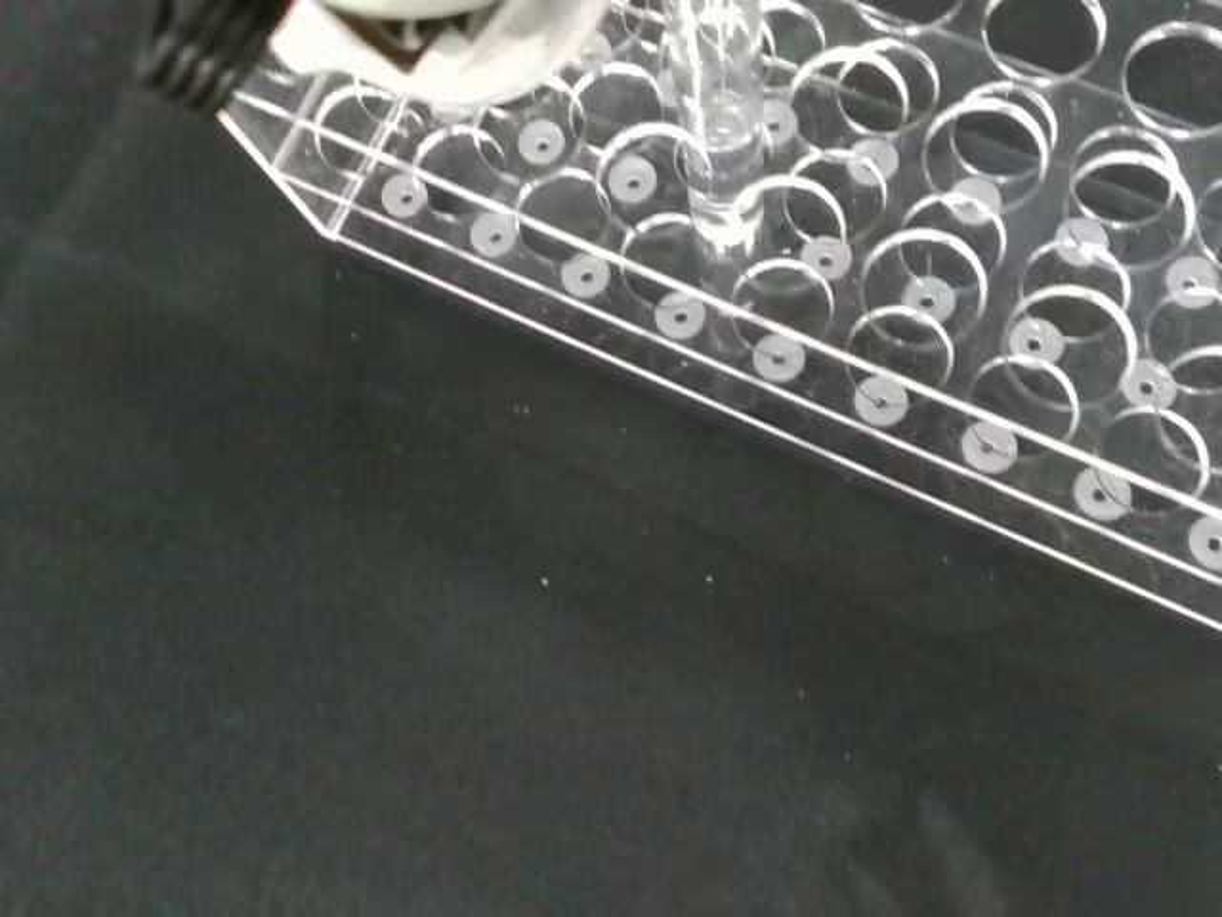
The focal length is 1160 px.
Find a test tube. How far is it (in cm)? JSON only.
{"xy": [715, 37], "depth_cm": 19.2}
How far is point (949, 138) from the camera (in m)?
0.260
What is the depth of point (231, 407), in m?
0.271
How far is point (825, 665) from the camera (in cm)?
24.3
